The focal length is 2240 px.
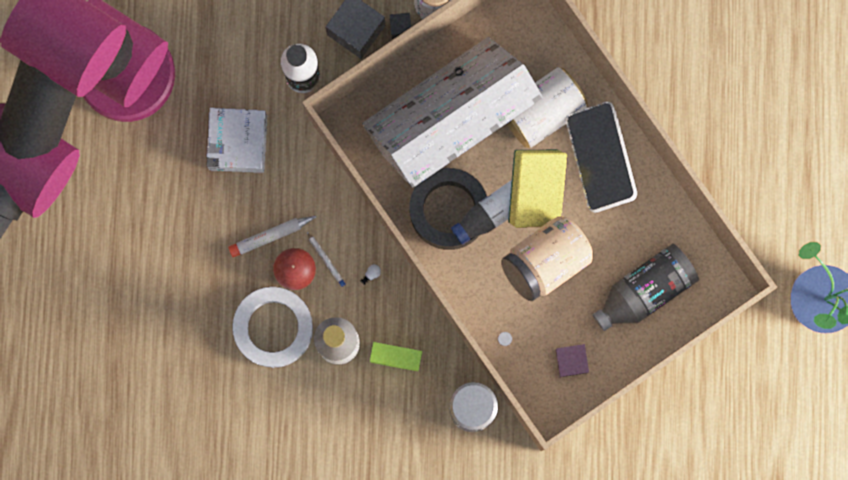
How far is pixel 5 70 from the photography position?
3.32m

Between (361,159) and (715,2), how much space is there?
0.57 m

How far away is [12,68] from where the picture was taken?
3.32 metres

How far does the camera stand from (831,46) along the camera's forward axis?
3.32 metres

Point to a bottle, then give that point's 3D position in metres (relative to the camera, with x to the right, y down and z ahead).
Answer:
(336,340), at (-0.122, 0.140, 3.115)

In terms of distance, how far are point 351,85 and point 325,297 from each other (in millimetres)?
312

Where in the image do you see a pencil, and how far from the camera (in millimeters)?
(326,260), 3275 millimeters

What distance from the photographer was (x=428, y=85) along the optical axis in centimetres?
325.6

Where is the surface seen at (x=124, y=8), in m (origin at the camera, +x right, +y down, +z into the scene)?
(-0.445, -0.344, 3.327)

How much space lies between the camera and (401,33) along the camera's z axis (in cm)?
329.0

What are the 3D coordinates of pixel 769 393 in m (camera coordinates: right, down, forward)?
(0.503, 0.223, 3.259)

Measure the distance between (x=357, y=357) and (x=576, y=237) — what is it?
38.2 cm

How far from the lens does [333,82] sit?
3192mm

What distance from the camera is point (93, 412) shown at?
10.692 feet

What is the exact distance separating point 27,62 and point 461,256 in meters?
0.74

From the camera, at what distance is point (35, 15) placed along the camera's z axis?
9.259 ft
